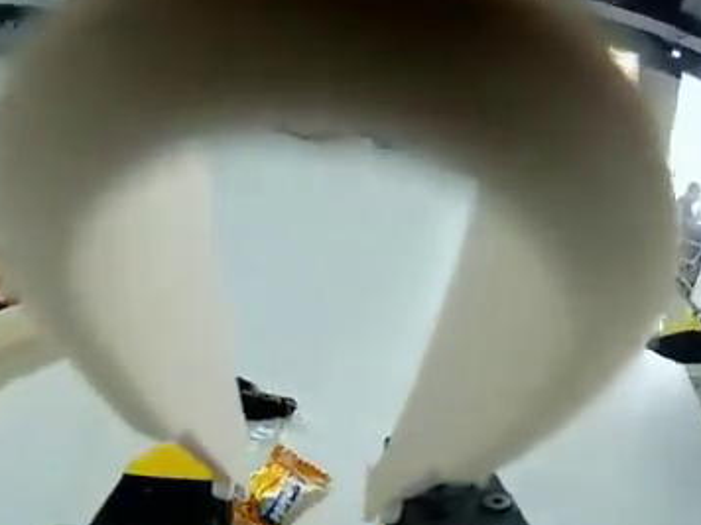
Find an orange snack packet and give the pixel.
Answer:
(280, 496)

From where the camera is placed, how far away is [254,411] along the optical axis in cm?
17.9

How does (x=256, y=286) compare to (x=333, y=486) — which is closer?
(x=333, y=486)

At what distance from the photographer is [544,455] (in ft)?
0.622

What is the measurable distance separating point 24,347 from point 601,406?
13.85 inches

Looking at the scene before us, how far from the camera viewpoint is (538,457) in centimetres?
18.8

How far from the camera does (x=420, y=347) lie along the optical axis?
271mm

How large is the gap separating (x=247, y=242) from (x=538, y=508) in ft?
1.016

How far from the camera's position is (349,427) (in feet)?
0.617

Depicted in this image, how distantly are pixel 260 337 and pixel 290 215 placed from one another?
244mm

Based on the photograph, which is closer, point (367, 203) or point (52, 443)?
point (52, 443)

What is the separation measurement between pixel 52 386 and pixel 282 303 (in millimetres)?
162

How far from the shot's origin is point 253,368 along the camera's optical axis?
213 millimetres

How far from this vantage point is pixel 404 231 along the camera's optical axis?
502 millimetres

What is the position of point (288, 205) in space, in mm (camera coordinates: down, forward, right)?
(-69, 499, -75)

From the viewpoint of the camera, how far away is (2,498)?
0.093m

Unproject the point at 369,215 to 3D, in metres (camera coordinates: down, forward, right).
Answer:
(-0.060, 0.526, 0.024)

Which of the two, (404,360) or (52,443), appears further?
(404,360)
